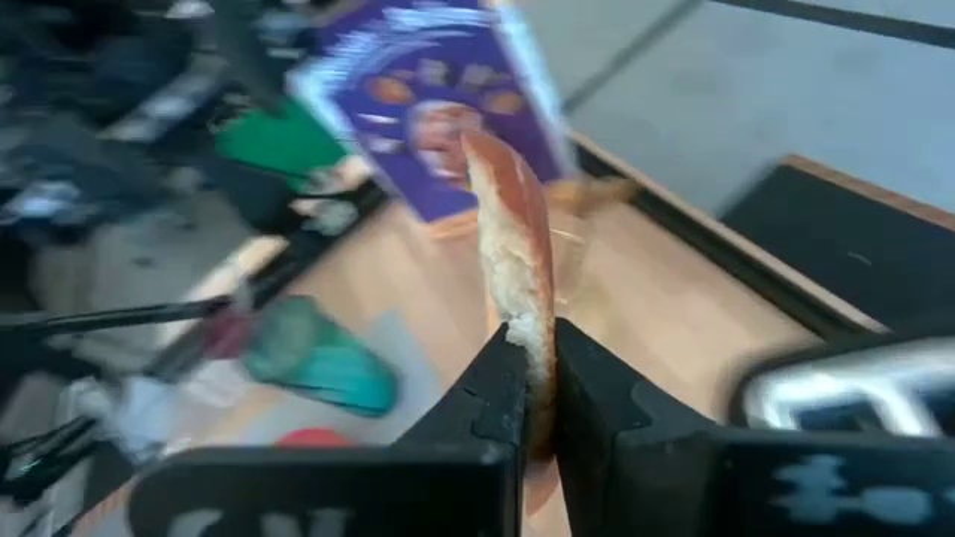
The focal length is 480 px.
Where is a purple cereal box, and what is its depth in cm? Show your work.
Position in the image: (426, 69)
Opposite edges: (335, 132), (538, 62)
Size in the image = √((538 − 335)² + (132 − 62)²) = 215 px
Actual size ≈ 22.4 cm
Distance from the camera = focal length × actual size ÷ size in the image = 480 × 22.4 ÷ 215 = 50.0 cm
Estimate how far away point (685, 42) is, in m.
1.922
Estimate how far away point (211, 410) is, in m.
0.686
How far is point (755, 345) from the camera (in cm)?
40.4
